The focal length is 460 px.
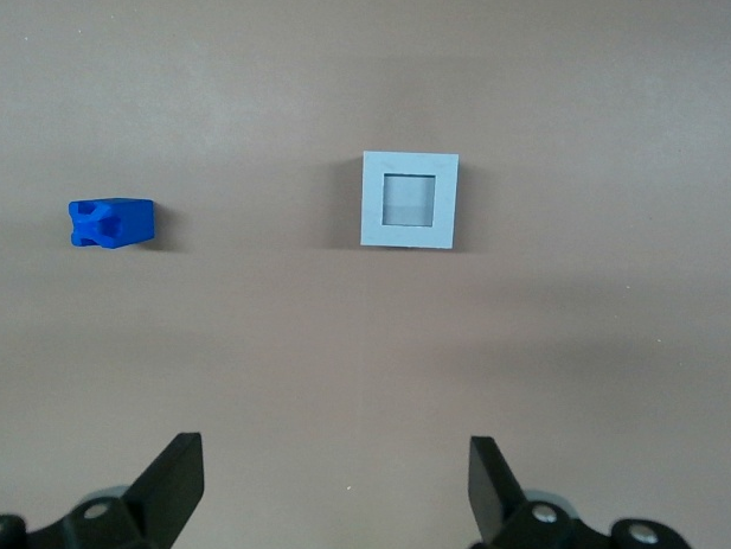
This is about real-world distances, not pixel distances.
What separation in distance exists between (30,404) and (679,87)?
86.7cm

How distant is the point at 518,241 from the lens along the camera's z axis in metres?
0.52

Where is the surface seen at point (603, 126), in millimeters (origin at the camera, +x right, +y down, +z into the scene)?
(260, -162, 493)

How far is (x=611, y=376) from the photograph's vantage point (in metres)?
0.55

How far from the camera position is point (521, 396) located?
0.56m

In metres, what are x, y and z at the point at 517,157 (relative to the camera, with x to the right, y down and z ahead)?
(0.169, -0.130, 0.504)

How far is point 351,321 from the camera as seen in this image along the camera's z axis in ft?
1.81

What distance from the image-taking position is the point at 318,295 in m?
0.55

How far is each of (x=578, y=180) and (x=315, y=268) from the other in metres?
0.32

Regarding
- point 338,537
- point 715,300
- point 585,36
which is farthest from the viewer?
point 338,537

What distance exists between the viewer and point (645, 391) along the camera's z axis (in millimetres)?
552

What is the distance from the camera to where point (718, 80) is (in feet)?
1.57

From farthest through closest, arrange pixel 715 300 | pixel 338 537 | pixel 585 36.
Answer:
pixel 338 537, pixel 715 300, pixel 585 36

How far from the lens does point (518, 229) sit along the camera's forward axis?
520 mm

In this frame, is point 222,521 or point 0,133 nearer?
point 0,133

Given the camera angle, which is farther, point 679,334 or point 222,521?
point 222,521

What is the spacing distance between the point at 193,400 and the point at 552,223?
1.609ft

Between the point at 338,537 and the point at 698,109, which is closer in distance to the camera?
the point at 698,109

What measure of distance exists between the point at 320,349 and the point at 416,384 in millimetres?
127

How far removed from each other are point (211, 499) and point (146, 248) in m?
0.35

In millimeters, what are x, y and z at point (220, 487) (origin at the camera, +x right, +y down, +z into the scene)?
(-194, 286, 609)

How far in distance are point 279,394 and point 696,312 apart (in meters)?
0.51

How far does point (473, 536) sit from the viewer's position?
0.61 meters
